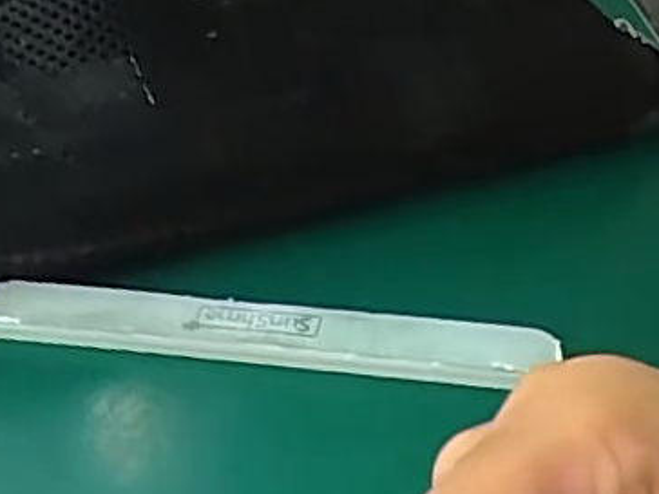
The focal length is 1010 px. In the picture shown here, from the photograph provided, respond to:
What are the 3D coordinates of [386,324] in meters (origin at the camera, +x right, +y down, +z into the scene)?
(0.017, 0.023, 0.296)

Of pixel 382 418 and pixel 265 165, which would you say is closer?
pixel 382 418

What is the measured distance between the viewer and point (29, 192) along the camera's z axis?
31.1 centimetres

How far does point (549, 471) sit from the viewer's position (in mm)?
130

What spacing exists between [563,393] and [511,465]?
1.5 cm

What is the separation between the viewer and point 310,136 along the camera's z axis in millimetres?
334

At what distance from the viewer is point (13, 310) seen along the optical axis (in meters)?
0.31

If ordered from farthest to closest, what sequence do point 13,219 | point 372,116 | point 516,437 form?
1. point 372,116
2. point 13,219
3. point 516,437

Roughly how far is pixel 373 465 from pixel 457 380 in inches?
1.43

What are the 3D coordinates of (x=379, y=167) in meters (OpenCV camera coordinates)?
(0.017, -0.027, 0.347)

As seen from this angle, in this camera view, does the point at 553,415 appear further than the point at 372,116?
No

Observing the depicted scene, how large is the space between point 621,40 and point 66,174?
207 millimetres

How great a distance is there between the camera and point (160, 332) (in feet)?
0.99

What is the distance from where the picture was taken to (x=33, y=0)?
312 millimetres

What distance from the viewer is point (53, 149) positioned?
12.06 inches

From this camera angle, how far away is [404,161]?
0.35 metres

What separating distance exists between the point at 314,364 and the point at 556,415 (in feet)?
0.53

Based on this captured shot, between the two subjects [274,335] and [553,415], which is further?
[274,335]

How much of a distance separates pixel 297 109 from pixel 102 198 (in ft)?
0.23

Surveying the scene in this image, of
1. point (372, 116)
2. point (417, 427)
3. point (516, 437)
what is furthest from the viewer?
point (372, 116)

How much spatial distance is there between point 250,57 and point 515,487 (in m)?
0.22

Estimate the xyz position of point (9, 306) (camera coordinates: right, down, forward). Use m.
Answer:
(-0.096, 0.018, 0.314)

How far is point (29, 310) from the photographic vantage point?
12.25 inches
